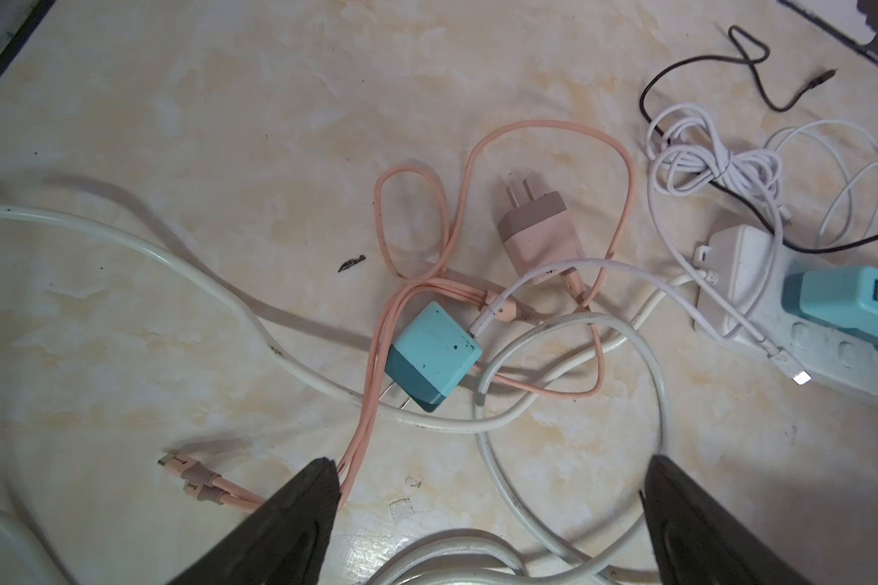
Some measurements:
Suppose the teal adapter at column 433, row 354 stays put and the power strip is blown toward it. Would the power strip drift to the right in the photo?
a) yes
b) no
b
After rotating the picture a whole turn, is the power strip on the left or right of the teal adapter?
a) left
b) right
b
